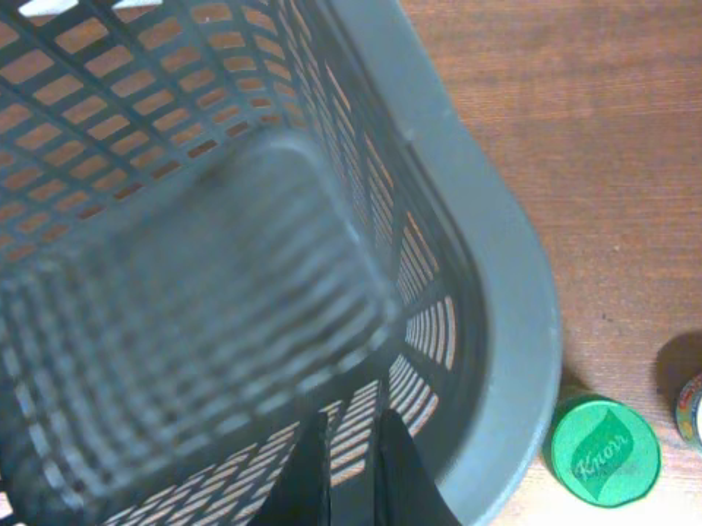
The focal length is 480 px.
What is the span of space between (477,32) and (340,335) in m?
0.301

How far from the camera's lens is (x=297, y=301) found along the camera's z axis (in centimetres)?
39.4

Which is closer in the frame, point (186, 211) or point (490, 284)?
point (490, 284)

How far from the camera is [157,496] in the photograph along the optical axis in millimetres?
384

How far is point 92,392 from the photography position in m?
0.409

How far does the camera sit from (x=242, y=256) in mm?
407

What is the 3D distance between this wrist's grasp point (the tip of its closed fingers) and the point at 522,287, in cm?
6.1

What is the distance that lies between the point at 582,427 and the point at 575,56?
315 millimetres

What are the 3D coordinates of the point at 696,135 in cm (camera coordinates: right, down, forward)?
(29.0, -10.7, 38.8)

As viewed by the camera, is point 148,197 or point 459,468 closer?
point 459,468

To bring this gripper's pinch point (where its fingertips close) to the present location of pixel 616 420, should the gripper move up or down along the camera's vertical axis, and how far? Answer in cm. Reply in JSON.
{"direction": "down", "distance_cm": 6.4}

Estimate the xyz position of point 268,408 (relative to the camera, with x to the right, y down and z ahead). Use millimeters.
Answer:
(-66, 118, 385)

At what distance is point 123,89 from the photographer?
1.039 ft

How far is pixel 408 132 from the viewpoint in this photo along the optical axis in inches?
5.35

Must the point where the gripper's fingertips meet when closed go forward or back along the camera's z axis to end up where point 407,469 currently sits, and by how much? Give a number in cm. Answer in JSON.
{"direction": "back", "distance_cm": 2.6}

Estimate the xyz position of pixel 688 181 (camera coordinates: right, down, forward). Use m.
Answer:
(0.279, -0.067, 0.383)

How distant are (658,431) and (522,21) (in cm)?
36.7

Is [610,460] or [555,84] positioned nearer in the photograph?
[610,460]

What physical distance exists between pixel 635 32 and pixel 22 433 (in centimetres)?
63.7

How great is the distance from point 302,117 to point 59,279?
26.2 centimetres

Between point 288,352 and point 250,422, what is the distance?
0.210 feet

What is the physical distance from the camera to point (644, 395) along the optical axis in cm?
36.6

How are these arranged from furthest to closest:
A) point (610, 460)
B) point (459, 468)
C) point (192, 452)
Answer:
point (192, 452), point (610, 460), point (459, 468)

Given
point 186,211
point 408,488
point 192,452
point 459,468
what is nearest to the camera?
point 408,488

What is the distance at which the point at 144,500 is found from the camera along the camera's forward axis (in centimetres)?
38.8

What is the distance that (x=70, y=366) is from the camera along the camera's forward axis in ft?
1.361

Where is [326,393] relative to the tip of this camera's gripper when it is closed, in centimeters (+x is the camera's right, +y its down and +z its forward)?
(-2.1, 7.0, 28.4)
